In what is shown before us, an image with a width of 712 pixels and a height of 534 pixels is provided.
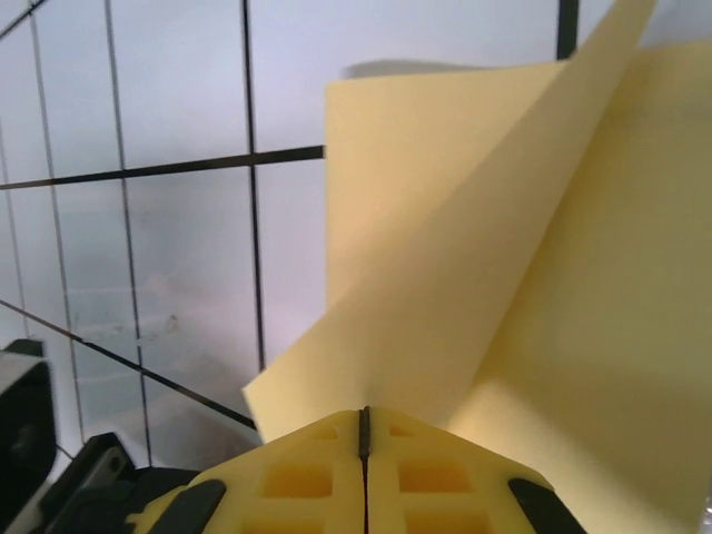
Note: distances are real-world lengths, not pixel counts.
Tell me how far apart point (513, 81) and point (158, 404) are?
8.43 inches

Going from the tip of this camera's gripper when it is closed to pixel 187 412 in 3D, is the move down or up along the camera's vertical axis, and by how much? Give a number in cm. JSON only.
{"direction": "down", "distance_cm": 3.1}

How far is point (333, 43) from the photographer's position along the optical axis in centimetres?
12.2

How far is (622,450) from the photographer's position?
0.295 feet

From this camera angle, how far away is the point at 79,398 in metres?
0.30

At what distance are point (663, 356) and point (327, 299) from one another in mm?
86

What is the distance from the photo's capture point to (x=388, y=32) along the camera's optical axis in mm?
111

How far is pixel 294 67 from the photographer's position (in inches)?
5.24

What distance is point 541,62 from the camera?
0.294 ft

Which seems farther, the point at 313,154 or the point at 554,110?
the point at 313,154

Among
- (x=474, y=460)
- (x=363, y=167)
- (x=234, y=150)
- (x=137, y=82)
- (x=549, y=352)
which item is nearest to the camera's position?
(x=474, y=460)

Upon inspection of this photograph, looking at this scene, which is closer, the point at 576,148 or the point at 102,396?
the point at 576,148

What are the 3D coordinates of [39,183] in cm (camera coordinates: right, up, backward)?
(-21.1, 5.9, -29.0)

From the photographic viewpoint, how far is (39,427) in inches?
5.19

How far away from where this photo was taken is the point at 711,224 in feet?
0.25

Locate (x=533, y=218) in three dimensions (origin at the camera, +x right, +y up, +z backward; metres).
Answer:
(0.038, 0.011, -0.093)

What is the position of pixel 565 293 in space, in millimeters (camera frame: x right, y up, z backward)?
(45, -5, -93)

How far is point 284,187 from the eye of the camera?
0.14 m

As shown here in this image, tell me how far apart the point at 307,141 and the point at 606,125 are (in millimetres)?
81

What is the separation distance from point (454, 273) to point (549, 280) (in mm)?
21

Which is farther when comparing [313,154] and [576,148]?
[313,154]

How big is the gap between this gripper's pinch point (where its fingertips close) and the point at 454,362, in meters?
0.03

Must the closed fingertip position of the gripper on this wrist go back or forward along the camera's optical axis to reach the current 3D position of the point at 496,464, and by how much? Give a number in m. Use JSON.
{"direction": "back", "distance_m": 0.026}

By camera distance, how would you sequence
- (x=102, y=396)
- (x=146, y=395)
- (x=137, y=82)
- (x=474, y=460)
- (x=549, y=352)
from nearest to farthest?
(x=474, y=460)
(x=549, y=352)
(x=137, y=82)
(x=146, y=395)
(x=102, y=396)

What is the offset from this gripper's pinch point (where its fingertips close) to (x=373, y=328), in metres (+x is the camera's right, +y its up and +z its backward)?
(0.003, 0.019, -0.027)

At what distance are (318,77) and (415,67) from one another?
33mm

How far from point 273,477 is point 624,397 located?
2.78 inches
